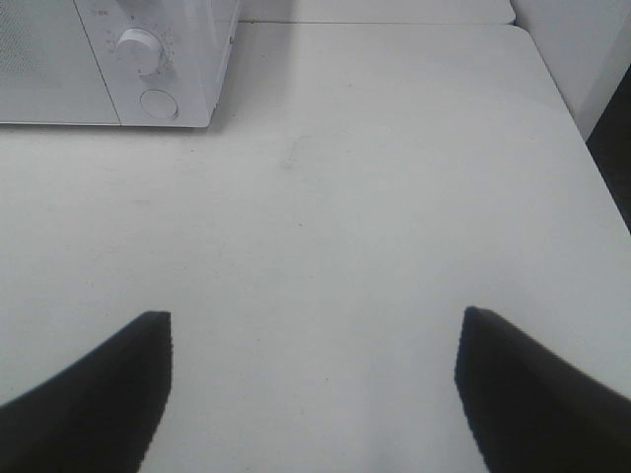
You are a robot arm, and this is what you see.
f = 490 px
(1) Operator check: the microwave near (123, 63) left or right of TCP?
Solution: left
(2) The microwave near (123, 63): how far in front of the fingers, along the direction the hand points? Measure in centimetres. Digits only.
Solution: 36.8
